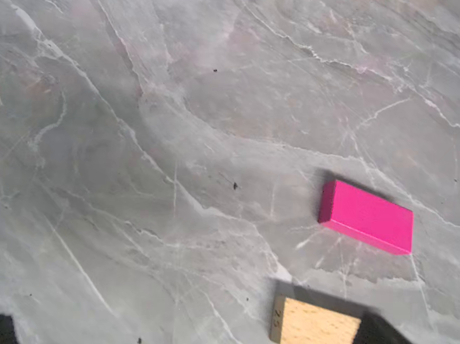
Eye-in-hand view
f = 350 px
Let me know the depth of the magenta block @ <366, 215>. Report lengths in inches. Return JSON. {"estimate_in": 9.3}
depth from camera for the tan block @ <319, 330>
Report lengths in inches. Return JSON. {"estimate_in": 8.1}
Tell me the distance between the tan block @ <319, 330> and the magenta block @ <366, 215>. Report lengths in inches. Return JSON. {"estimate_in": 3.0}
Determine the physical width of the magenta block @ <366, 215>. Report lengths in inches. Return JSON. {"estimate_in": 1.2}
The magenta block @ <366, 215> — real length in inches? Return JSON. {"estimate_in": 2.6}
